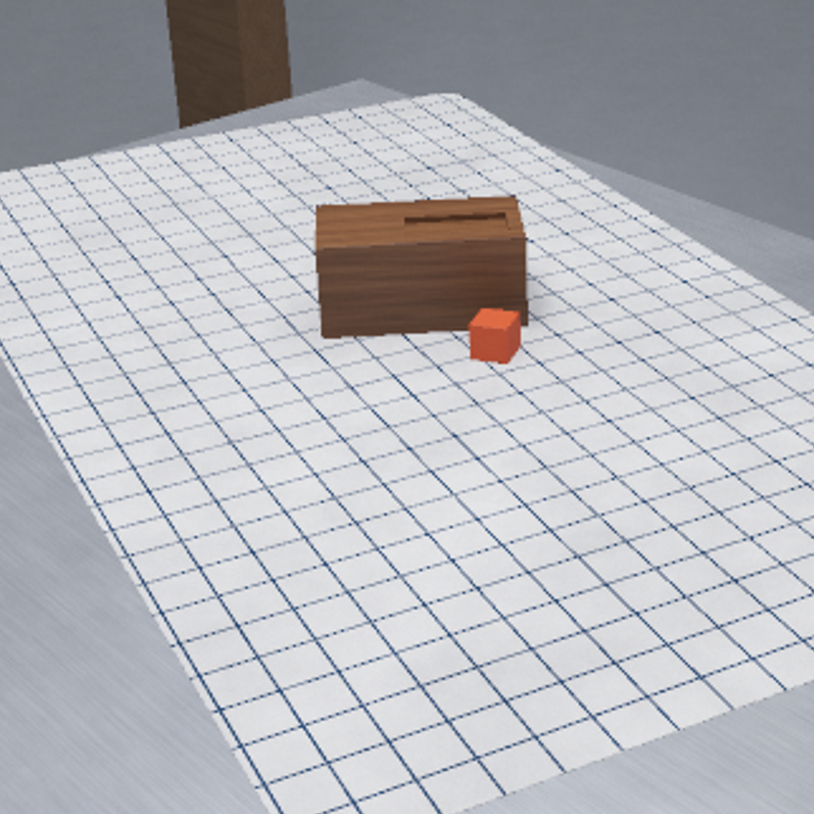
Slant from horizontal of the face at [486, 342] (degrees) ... 90°
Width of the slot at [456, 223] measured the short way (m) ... 0.024 m
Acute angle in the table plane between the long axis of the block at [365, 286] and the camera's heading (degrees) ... 90°
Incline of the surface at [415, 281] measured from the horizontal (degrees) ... 90°
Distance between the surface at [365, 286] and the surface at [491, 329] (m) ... 0.075 m
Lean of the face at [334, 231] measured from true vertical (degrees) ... 90°
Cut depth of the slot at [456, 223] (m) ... 0.003 m
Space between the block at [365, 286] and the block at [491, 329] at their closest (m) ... 0.016 m
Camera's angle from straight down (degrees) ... 62°
